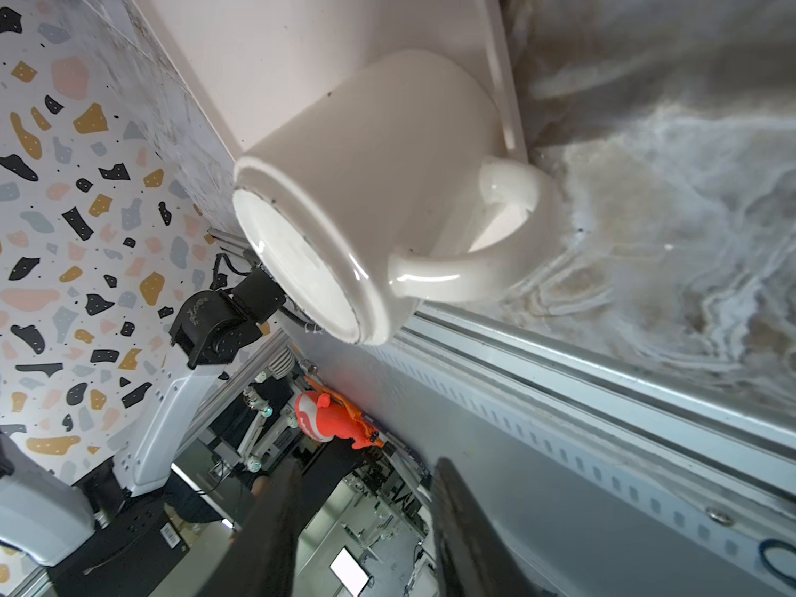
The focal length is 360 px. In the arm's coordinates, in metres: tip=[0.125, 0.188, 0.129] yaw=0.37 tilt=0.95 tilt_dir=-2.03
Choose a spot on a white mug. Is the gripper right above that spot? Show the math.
White mug: at (371, 191)
Spot straight below the gripper: (577, 218)
Gap right in the picture: about -0.047 m
Gap up in the picture: about 0.027 m
Picture right, in the arm's axes = (cos(yaw), sin(yaw)) = (cos(0.37), sin(0.37)) = (0.932, 0.362)
Picture up, in the arm's axes = (-sin(yaw), cos(yaw)) = (-0.362, 0.932)
Move = gap right * picture right + gap up * picture up = -0.047 * (0.932, 0.362) + 0.027 * (-0.362, 0.932) = (-0.054, 0.008) m
New position = tip + move = (0.125, 0.188) + (-0.054, 0.008) = (0.071, 0.196) m
Length of the move = sqrt((-0.054)^2 + 0.008^2) = 0.055 m
Lined up (within 0.02 m)? 0.055 >= 0.02, so no
